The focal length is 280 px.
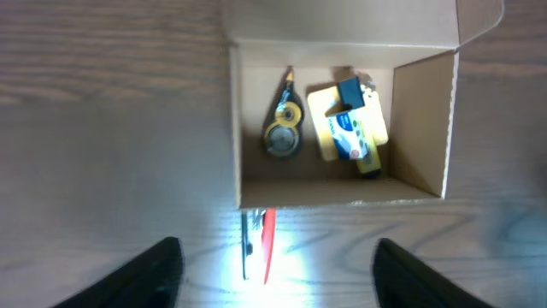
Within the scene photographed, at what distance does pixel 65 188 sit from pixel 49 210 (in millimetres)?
33

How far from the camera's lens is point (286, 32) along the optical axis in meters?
0.216

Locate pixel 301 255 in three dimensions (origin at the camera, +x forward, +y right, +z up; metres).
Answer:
(0.356, 0.032, -0.129)

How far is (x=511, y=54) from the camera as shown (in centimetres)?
34.2

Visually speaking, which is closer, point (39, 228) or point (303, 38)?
point (303, 38)

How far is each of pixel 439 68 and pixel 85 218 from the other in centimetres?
40.7

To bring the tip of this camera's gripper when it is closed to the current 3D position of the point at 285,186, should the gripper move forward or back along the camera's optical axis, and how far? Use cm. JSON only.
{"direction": "forward", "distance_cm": 21.4}

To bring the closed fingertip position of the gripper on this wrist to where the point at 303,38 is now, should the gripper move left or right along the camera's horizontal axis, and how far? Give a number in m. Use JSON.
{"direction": "right", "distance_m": 0.023}

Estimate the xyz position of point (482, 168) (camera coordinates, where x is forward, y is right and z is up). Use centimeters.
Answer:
(36.3, 27.2, -1.8)

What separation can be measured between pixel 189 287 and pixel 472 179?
393 mm

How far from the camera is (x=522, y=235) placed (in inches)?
15.20

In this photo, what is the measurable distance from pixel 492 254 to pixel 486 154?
0.479ft

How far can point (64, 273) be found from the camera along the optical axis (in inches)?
12.90

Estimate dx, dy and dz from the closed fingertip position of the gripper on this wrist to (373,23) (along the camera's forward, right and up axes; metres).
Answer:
(0.128, 0.079, 0.139)

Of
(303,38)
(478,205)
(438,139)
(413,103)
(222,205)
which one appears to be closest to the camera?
(303,38)

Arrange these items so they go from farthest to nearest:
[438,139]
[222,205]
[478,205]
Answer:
[478,205] → [222,205] → [438,139]

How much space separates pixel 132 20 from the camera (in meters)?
0.292

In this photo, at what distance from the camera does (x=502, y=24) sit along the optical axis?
33.4cm

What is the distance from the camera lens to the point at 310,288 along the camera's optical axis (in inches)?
14.36

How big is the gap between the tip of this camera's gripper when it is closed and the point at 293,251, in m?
0.274

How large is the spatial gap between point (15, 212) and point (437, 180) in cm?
45.0

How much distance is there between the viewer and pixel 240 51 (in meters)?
0.243

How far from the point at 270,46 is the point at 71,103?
0.759 feet

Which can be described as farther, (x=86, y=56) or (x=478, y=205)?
(x=478, y=205)

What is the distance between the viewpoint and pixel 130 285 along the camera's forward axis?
0.066 m

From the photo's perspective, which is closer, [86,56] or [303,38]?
[303,38]

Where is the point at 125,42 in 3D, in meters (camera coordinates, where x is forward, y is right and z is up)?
(0.294, -0.161, 0.120)
